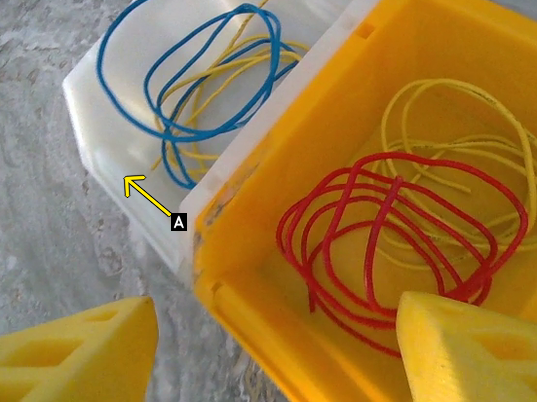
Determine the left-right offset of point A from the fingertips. left 8.6 cm
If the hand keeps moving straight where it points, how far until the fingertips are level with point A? 12.7 cm
